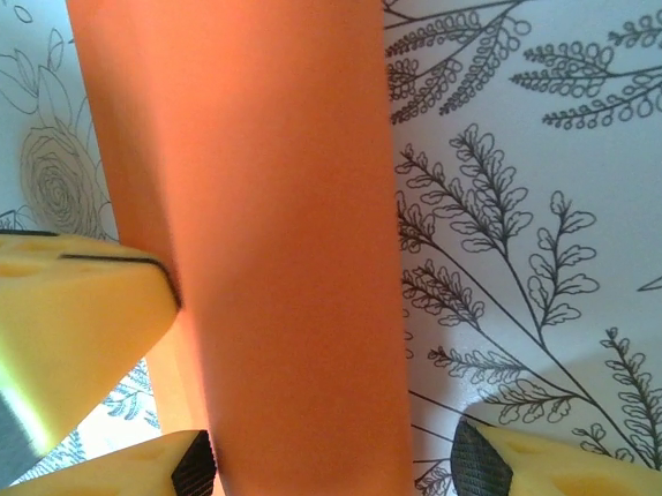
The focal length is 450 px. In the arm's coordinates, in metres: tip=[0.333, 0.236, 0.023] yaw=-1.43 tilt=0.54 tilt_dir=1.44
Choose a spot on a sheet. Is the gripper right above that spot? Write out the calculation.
Sheet: at (283, 254)
Where the gripper would land: (337, 448)
Offset right in the image ≈ -0.003 m
Offset up in the image ≈ 0.043 m
Image right, in the arm's axes = (cos(yaw), sin(yaw)) = (cos(-1.43), sin(-1.43)) = (0.140, -0.990)
Image up, in the arm's axes = (-sin(yaw), cos(yaw)) = (0.990, 0.140)
Move = offset right * image right + offset up * image up = -0.003 * (0.140, -0.990) + 0.043 * (0.990, 0.140) = (0.042, 0.009) m
Target = tip + move = (0.333, 0.236) + (0.042, 0.009) = (0.375, 0.245) m
Length of the move = sqrt(0.042^2 + 0.009^2) = 0.043 m
Lined up (within 0.02 m)? 0.043 >= 0.02, so no
